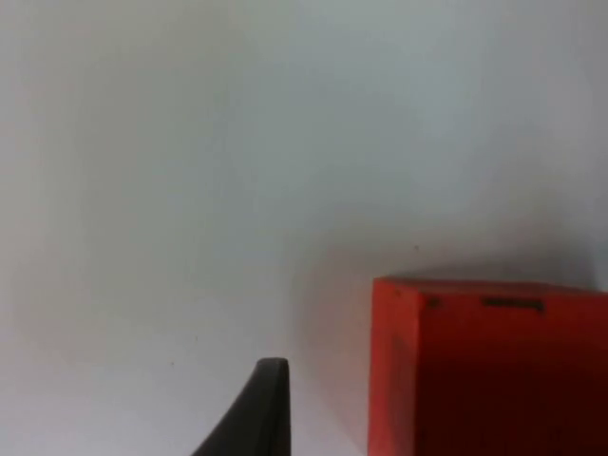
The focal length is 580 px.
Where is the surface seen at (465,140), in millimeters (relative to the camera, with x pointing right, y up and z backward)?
(44, 28, -165)

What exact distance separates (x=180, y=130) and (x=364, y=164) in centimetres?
5.1

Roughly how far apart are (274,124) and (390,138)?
0.033m

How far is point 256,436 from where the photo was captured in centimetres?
8.3

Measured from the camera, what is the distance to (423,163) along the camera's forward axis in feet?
0.537

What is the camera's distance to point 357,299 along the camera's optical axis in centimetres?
16.2

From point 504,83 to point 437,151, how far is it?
0.027 m

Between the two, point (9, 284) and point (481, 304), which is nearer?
point (481, 304)

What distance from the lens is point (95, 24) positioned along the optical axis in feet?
0.525

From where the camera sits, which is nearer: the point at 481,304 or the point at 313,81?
the point at 481,304

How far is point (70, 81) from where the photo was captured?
0.159m

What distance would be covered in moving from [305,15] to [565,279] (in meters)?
0.104

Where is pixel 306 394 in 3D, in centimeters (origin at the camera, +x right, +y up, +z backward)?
(-0.1, -4.3, -16.0)

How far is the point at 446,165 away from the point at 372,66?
0.114 feet

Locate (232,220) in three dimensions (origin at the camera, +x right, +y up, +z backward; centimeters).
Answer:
(-2.1, 0.5, -16.0)

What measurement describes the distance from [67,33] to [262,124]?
5.8 cm

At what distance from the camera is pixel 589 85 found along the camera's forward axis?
0.167m

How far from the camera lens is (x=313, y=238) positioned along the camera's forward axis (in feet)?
0.530

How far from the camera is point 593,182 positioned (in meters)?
0.166

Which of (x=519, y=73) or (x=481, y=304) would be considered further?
(x=519, y=73)

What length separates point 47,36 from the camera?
15.9 centimetres
